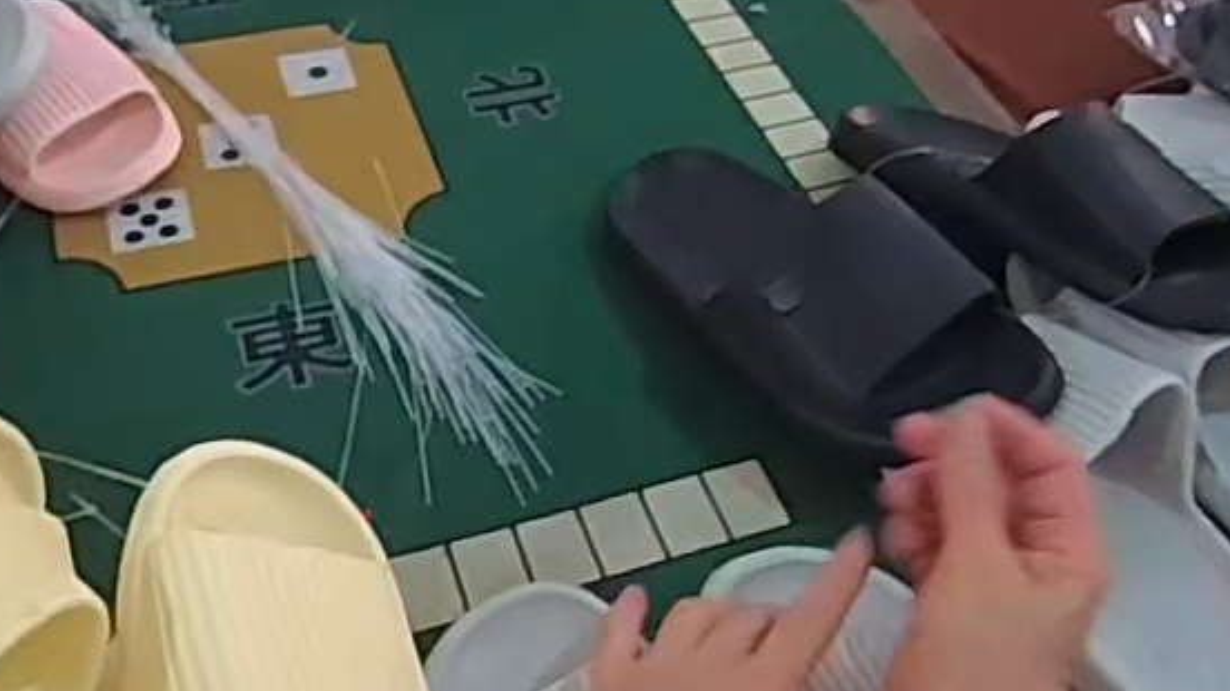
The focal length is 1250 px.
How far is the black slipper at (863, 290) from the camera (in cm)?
61.2
